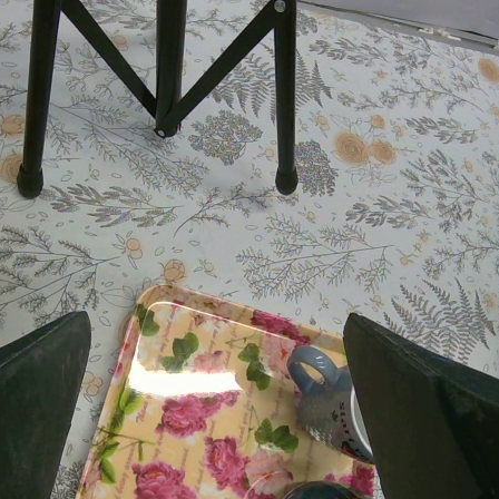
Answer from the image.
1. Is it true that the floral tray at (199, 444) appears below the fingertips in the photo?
Yes.
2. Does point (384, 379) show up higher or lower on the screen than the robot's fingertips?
In the photo, point (384, 379) appears lower than the robot's fingertips.
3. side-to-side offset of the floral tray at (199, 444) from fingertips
Estimate: 0.6 inches left.
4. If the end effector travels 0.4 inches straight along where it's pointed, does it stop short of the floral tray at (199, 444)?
yes
